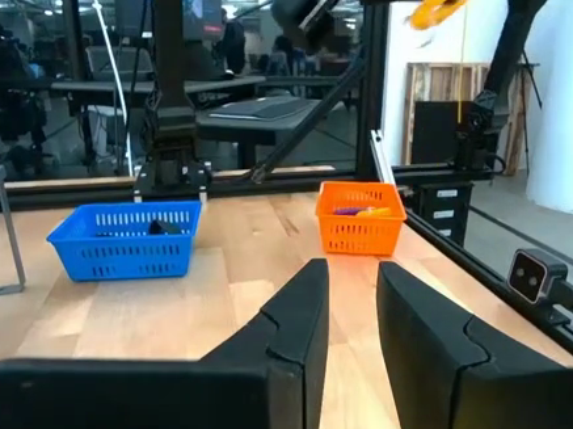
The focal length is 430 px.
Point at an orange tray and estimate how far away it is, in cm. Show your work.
Pixel: (362, 236)
Opposite edges: (319, 219), (405, 219)
Apparent size = 405 - 319 = 86 px
Physical size: about 10.5 cm
Depth = focal length * physical size / apparent size = 430 * 10.5 / 86 = 52.5 cm
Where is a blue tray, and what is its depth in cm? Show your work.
Pixel: (105, 245)
Opposite edges: (53, 244), (193, 238)
Apparent size = sqrt((193 - 53)^2 + (244 - 238)^2) = 140 px
Physical size: about 14.2 cm
Depth = focal length * physical size / apparent size = 430 * 14.2 / 140 = 43.6 cm
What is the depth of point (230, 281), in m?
0.46
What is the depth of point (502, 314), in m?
0.41
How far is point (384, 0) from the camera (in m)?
0.35
